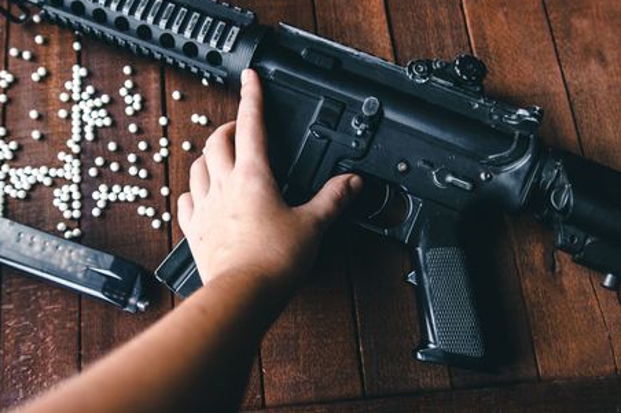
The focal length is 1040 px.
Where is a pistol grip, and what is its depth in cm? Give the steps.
Location: (447, 309)
Opposite edges: (432, 247), (462, 367)
Apparent size = sqrt((462 - 432)^2 + (367 - 247)^2) = 124 px
True size ≈ 9.5 cm
Distance from the camera = focal length * true size / apparent size = 1040 * 9.5 / 124 = 79.7 cm
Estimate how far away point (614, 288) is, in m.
0.861
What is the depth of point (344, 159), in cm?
83.7
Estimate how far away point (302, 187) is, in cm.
83.3
